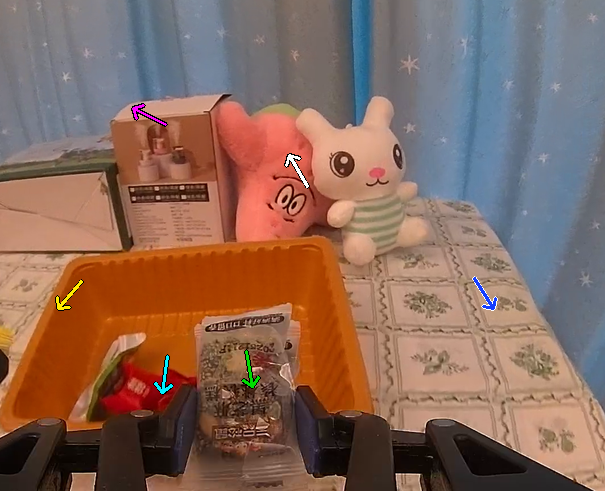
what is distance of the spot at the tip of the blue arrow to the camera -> 43.6 centimetres
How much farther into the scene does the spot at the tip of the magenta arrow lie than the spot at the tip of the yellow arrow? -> 17.5 centimetres
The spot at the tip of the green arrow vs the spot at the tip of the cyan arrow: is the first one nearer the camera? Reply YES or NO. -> YES
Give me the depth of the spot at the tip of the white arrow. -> 51.7 centimetres
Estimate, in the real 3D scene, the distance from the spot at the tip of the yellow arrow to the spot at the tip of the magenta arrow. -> 30.2 centimetres
